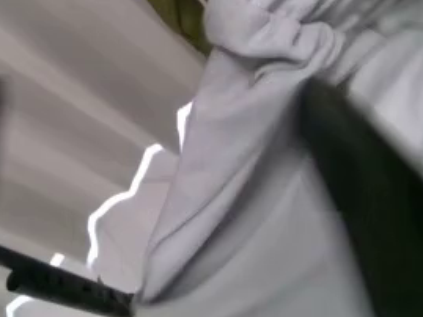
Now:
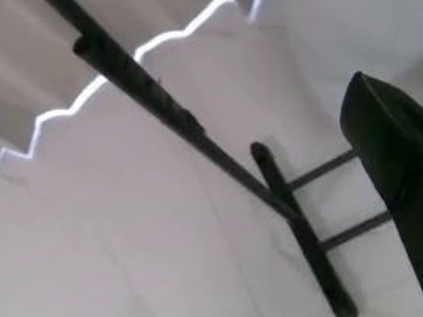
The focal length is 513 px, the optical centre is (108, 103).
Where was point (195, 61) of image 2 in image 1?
[144, 214]
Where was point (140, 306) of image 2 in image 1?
out of view
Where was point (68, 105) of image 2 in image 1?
hidden
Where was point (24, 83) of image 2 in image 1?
out of view
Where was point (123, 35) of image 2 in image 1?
[70, 206]
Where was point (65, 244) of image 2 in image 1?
out of view
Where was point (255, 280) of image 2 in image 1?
out of view
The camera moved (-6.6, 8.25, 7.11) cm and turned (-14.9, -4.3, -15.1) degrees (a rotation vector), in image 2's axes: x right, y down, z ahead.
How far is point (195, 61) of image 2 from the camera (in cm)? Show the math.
Same point in image 1: (144, 214)
Lens distortion: small
With the camera's turn undone = (144, 214) rotated by (14.9, 4.3, 15.1) degrees = (169, 91)
Disparity in y = 91 − 61 = 30 px
Pixels from centre = 91 − 103 = -12 px
Depth = (focal length × move down − pixels from centre × move ahead) / disparity = (513 × 8.25 − (-12) × 7.11) / 30 = (4232.25 − (-85.32)) / 30 = 4317.57 / 30 = 143.9 cm
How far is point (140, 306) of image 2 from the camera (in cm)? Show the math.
Same point in image 1: out of view, so can't triangulate
Depth ≈ 119.8 cm
